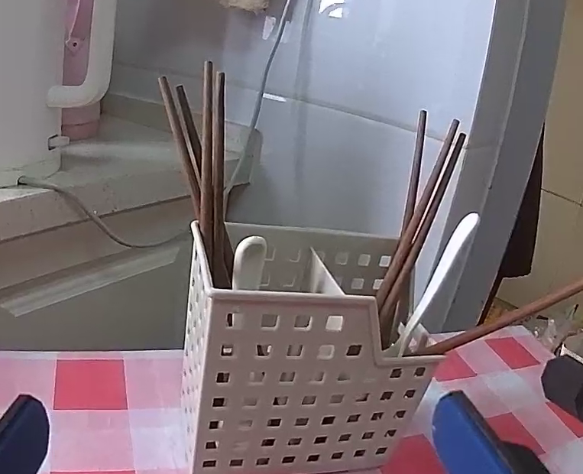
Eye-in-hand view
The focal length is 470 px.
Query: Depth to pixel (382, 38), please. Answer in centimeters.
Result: That's 51.9 cm.
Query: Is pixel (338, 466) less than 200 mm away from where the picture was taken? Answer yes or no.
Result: No.
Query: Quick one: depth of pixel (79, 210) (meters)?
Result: Around 0.451 m.
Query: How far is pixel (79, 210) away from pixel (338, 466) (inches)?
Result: 13.8 in
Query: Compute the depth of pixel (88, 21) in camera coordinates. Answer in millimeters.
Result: Close to 542 mm.
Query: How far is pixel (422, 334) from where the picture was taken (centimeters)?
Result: Close to 28.4 cm.
